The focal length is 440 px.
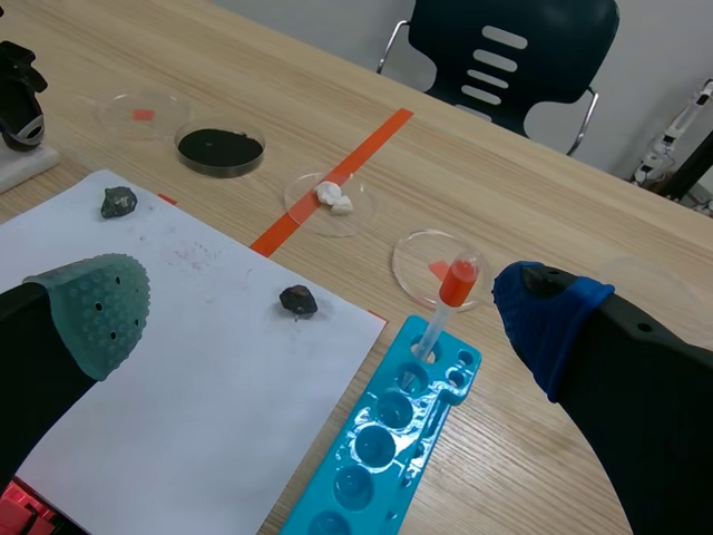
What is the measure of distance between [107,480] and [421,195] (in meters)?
0.346

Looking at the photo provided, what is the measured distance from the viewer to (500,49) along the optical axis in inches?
38.87

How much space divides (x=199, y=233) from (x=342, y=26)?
3.193 ft

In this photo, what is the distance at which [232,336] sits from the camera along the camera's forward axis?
0.304 meters

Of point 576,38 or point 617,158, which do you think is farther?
point 617,158

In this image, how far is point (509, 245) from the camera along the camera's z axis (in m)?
0.421

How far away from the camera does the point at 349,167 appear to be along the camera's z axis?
0.453 m

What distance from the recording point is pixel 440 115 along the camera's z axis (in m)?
0.561

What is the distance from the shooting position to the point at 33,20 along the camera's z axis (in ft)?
1.723

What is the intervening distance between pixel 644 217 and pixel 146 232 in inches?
20.56

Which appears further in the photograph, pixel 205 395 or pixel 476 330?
pixel 476 330

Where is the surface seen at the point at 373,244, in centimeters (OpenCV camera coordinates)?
(0.9, -1.8, 38.8)

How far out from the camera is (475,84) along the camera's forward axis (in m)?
1.072

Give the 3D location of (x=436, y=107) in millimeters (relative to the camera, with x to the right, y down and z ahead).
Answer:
(95, -207, 572)

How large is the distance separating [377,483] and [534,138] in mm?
1534

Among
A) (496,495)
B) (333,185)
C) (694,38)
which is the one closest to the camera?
(496,495)

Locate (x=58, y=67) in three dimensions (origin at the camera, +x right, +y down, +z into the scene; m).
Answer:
(-0.336, -0.218, 0.473)

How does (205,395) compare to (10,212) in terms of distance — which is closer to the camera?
(205,395)

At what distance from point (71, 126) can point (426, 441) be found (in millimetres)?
431

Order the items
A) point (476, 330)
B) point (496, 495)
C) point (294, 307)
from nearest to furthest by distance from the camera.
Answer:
point (496, 495), point (294, 307), point (476, 330)

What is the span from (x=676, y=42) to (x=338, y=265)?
4.757ft

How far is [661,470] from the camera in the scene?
0.069m

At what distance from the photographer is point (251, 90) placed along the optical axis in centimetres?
51.5
